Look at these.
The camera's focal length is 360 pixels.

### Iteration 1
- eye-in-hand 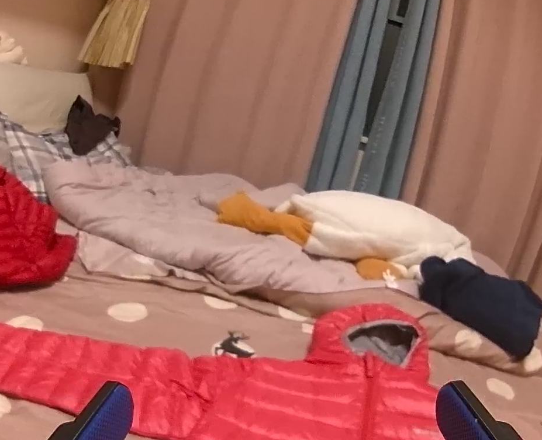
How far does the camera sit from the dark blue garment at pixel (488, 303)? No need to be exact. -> 65cm from the camera.
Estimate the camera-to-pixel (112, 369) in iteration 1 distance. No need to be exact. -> It's roughly 38cm from the lens.
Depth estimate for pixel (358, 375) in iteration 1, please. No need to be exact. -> Around 43cm.

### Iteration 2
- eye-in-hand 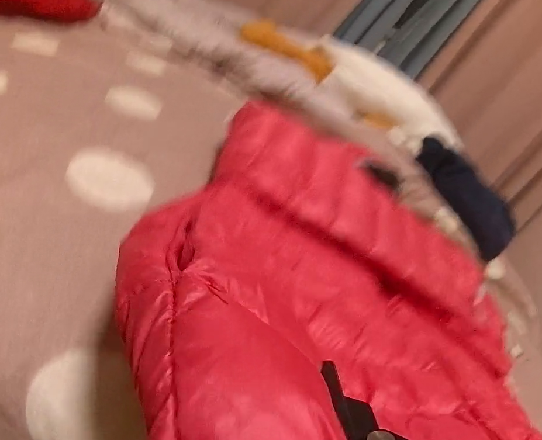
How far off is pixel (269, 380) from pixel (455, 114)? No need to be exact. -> It's about 158cm.
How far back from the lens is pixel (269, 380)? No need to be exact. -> The camera is 8cm from pixel (269, 380).
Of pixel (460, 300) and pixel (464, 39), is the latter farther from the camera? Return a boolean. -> True
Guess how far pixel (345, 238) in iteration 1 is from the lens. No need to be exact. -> I'd say 85cm.

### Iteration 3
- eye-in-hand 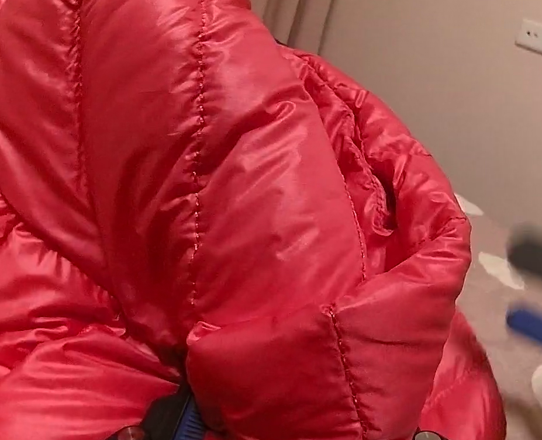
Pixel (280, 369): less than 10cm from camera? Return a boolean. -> True
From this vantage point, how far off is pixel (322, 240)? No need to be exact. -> 8cm or so.

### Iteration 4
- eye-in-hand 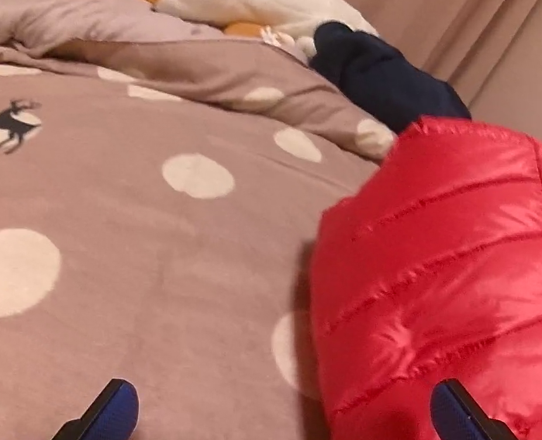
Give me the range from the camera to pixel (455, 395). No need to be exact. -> Close to 9cm.
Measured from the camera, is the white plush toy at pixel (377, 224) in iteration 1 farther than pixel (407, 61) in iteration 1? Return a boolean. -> False

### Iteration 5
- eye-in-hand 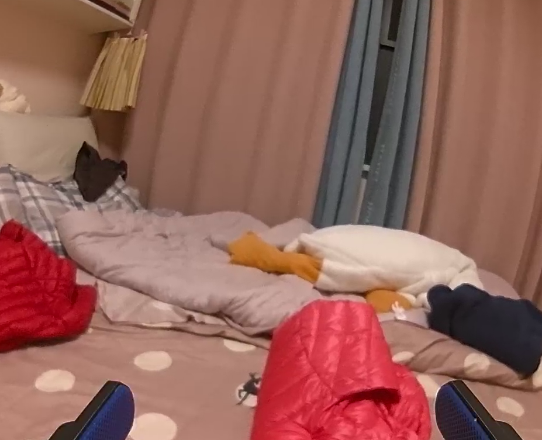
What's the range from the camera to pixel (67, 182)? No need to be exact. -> Pixel (67, 182) sits about 121cm away.
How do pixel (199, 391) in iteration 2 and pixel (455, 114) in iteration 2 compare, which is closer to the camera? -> Pixel (199, 391) in iteration 2, by the look of it.
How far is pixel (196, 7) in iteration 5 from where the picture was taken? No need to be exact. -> Around 153cm.
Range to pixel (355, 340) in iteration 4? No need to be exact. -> It's roughly 16cm from the lens.
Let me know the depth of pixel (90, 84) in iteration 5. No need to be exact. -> The depth is 155cm.
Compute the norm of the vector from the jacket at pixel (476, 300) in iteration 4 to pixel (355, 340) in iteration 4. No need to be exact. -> It comes to 6cm.
